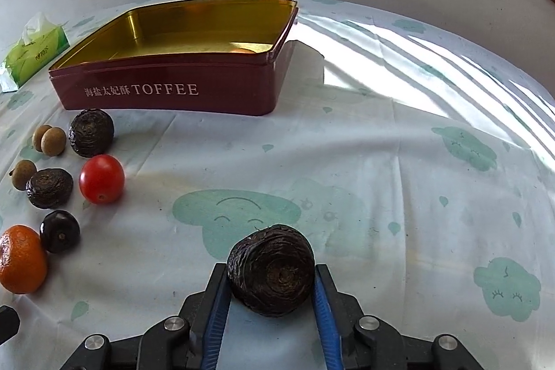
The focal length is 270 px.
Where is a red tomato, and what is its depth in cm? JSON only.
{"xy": [100, 180], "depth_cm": 13.6}
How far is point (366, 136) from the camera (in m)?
0.187
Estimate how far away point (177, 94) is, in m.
0.191
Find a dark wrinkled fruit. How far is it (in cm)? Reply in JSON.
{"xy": [270, 266], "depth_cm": 10.6}
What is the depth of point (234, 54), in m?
0.159
